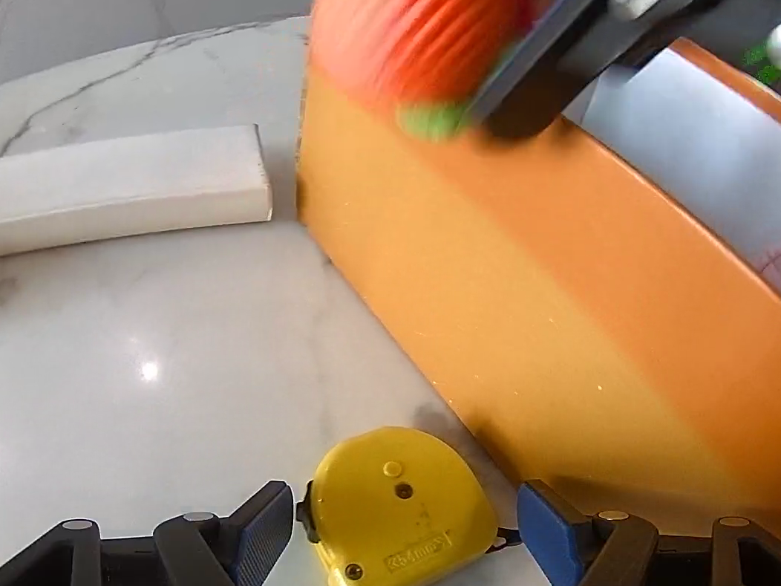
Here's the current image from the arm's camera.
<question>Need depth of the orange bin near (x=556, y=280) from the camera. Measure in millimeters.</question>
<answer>134 mm.</answer>
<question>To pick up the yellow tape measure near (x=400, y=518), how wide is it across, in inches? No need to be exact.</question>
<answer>2 in.</answer>
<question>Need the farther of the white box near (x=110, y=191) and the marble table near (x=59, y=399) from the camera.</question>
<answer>The white box.</answer>
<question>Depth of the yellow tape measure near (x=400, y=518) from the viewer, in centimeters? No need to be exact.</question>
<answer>13 cm.</answer>
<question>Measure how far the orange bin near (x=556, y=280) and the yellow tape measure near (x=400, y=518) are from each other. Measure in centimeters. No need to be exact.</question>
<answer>7 cm.</answer>
